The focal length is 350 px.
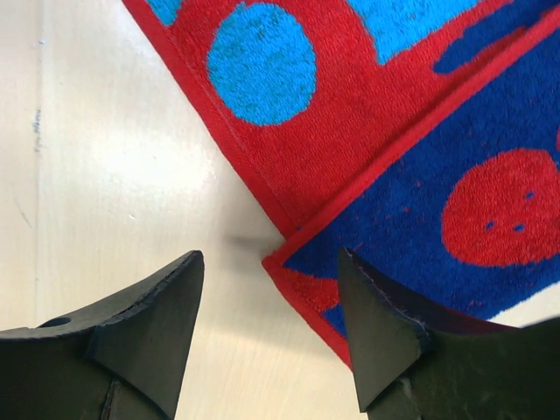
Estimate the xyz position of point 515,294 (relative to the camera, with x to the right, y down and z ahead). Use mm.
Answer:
(114, 40, 167)

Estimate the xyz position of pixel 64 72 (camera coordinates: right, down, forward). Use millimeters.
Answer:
(-93, -60, 146)

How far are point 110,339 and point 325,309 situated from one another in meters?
0.127

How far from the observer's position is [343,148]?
0.504 ft

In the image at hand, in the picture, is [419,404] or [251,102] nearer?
[419,404]

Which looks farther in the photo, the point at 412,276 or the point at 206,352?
the point at 206,352

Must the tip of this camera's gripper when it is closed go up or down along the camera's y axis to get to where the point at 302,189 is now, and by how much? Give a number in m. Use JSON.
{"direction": "up", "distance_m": 0.030}

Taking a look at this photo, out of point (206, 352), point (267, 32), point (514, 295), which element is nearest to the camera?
point (267, 32)

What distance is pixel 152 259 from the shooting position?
177 millimetres

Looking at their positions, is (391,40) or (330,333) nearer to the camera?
(391,40)

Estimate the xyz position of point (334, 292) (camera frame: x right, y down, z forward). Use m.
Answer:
(0.027, 0.041, 0.176)

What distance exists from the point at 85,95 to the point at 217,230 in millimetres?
83

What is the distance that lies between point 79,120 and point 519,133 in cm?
19.2

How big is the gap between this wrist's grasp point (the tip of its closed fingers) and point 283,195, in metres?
0.031

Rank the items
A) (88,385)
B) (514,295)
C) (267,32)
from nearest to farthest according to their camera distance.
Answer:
(88,385) → (267,32) → (514,295)

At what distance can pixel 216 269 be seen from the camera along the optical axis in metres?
0.178

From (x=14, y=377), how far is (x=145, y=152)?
12.2cm

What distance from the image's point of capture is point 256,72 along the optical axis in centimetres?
14.3

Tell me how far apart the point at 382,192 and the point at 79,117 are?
0.460ft

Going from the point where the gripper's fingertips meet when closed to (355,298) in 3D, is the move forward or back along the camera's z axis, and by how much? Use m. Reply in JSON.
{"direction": "back", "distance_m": 0.036}

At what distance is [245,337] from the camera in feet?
0.636

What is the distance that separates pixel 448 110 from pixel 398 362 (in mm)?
114

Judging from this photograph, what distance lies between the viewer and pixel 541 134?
0.477ft

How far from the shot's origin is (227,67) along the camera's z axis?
142mm

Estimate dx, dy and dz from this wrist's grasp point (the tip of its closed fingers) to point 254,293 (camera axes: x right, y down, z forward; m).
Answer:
(-0.009, 0.024, 0.034)

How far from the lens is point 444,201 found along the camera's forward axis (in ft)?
0.518

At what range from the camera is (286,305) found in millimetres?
186
